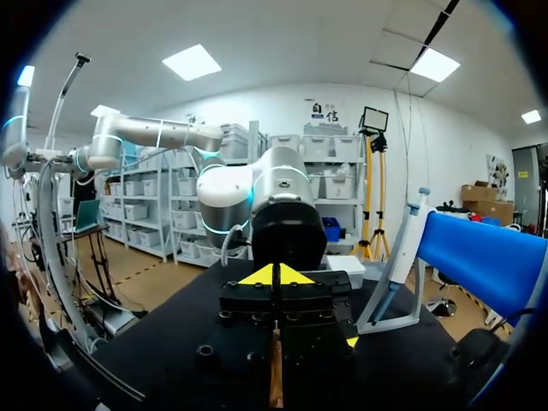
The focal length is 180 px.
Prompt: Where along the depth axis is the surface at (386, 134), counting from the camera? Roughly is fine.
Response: That's 7 ft.

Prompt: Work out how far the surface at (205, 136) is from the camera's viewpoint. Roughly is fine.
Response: About 2 ft.

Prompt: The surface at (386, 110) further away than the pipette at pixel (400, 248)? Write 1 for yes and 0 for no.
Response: 1

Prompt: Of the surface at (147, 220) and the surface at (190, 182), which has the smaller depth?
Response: I'd say the surface at (190, 182).

